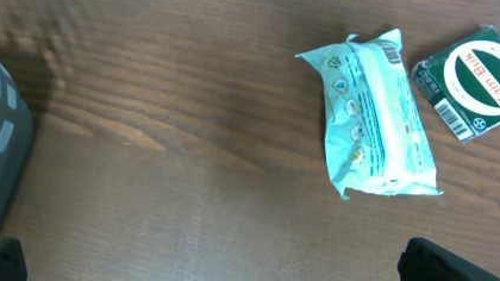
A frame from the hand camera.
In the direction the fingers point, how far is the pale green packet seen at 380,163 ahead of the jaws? Along where the gripper points, the separation between its tips and the pale green packet seen at 380,163 is 140 mm.
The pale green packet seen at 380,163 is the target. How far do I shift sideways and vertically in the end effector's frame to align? The in-plane displacement from the gripper axis to the pale green packet seen at 380,163 amounts to 109 mm to the right and 59 mm down.
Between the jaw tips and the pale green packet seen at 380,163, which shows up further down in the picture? The jaw tips are further down in the picture.
